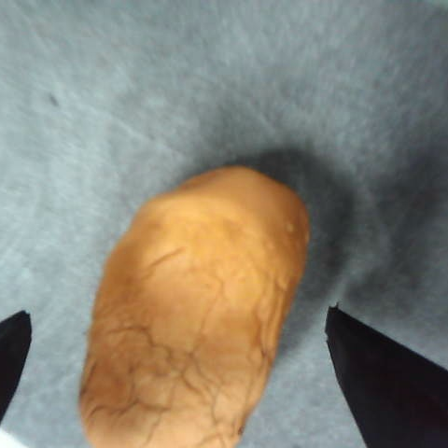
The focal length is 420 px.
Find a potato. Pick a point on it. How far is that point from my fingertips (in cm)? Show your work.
Where the fingertips would meet: pixel (181, 323), depth ≈ 12.3 cm
Potato: pixel (204, 270), depth ≈ 9.4 cm
Ahead = object depth - fingertip depth = 9.4 - 12.3 = -2.9 cm
Right of the fingertips ≈ 0.5 cm
Down from the fingertips ≈ -1.9 cm
Straight-line distance = √(ahead² + right² + down²) = √((-2.9)² + 0.5² + (-1.9)²) = 3.5 cm
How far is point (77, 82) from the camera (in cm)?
14.6
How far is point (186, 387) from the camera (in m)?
0.10
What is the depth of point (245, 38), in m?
0.13
